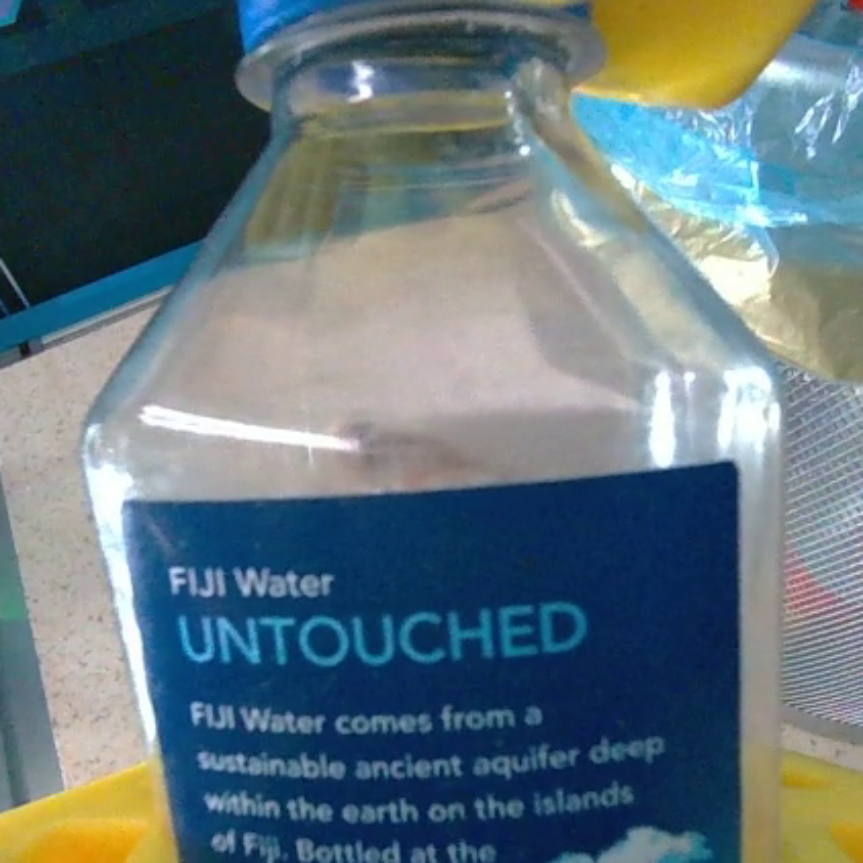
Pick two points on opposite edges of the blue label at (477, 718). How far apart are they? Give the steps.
Real size ≈ 4.0 cm
Endpoints: (157, 723), (736, 714)
Size in the image = √((736 - 157)² + (723 - 714)²) = 579 px
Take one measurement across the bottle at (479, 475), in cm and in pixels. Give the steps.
Real size ≈ 4.9 cm
Endpoints: (86, 475), (780, 475)
Size in the image = 780 - 86 = 694 px
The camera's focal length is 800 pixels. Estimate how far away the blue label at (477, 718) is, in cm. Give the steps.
Depth = focal length · real size / size in the image = 800 · 4.0 / 579 = 5.5 cm
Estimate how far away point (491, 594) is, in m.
0.049
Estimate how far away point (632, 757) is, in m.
0.052
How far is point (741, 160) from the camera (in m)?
0.167
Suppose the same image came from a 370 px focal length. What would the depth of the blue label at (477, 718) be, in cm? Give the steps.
Depth = focal length · real size / size in the image = 370 · 4.0 / 579 = 2.6 cm
